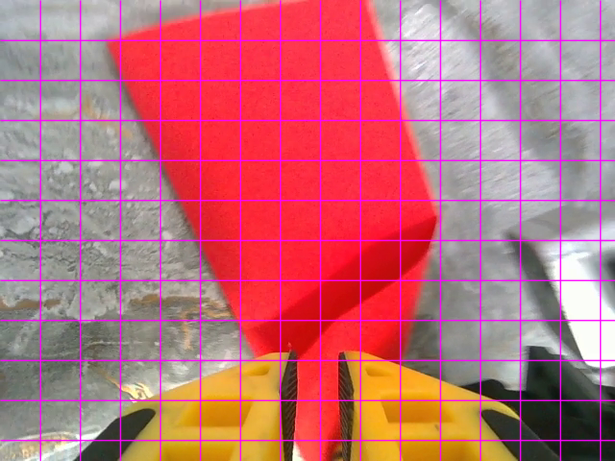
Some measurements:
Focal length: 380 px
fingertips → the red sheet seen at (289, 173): 6.5 cm
